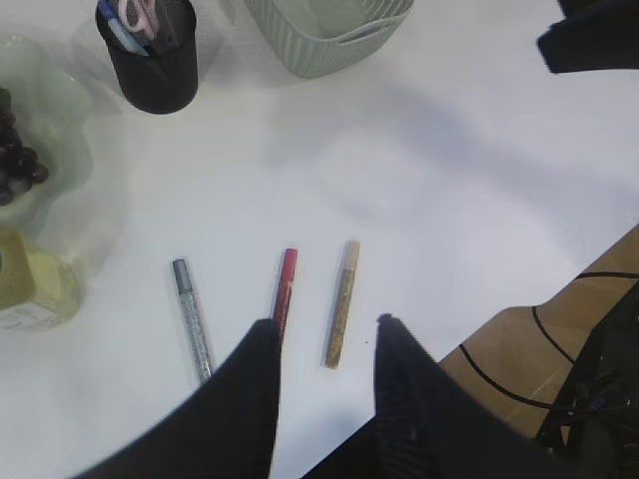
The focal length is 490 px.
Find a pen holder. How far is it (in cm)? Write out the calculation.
Position in the image: (158, 84)
Opposite edges: (113, 64), (196, 54)
Span in the image = sqrt((196 - 113)^2 + (64 - 54)^2) = 84 px
True span ≈ 7.6 cm
Distance from the camera = focal length * true span / span in the image = 490 * 7.6 / 84 = 44.3 cm
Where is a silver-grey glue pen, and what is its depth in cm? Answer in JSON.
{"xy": [194, 324], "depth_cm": 46.0}
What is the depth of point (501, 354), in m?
1.373
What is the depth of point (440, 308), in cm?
52.3
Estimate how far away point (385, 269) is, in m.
0.523
